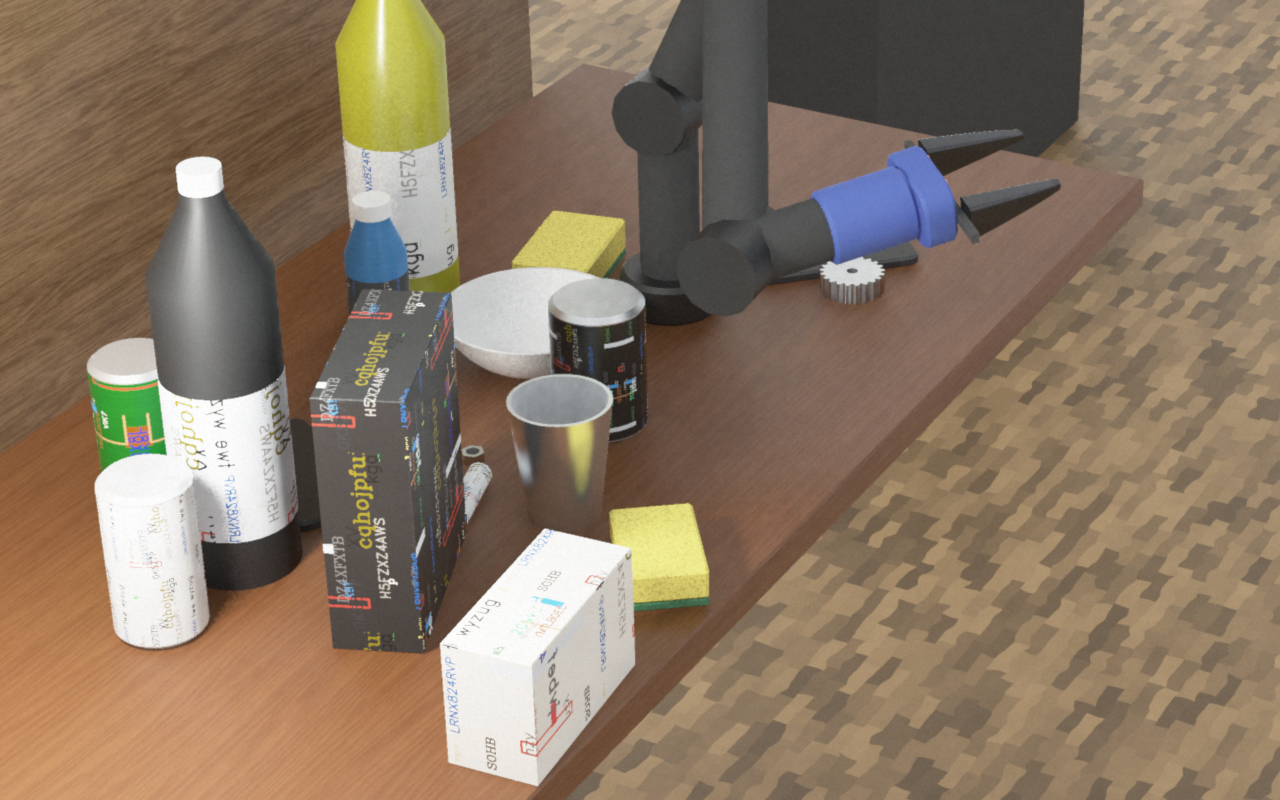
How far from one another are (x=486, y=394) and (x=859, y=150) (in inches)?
21.80

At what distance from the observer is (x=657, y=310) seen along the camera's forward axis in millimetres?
2373

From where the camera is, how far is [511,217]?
2570 mm

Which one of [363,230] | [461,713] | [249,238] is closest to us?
[461,713]

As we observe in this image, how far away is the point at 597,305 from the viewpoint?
2.180 meters

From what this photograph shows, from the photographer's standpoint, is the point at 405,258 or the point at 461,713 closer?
the point at 461,713

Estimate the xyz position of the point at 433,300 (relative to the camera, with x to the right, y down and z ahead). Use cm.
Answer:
(-14.3, -6.9, 200.2)

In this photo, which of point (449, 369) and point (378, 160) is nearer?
point (449, 369)

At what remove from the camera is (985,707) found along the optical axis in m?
3.513

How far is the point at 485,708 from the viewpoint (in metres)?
1.829

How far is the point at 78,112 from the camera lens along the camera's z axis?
2.322 metres

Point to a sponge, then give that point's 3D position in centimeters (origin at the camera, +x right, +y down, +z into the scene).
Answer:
(575, 244), at (-5.5, -13.2, 244.3)

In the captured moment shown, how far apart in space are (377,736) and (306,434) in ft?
1.292

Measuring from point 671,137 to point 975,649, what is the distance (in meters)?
1.478

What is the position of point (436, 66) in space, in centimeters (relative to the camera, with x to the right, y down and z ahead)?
(-16.3, -26.7, 231.2)

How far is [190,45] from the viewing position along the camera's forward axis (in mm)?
2429

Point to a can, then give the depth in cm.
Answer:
[603,345], 217.0 cm

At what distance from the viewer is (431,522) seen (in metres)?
1.980

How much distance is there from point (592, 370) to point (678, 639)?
27.9 cm
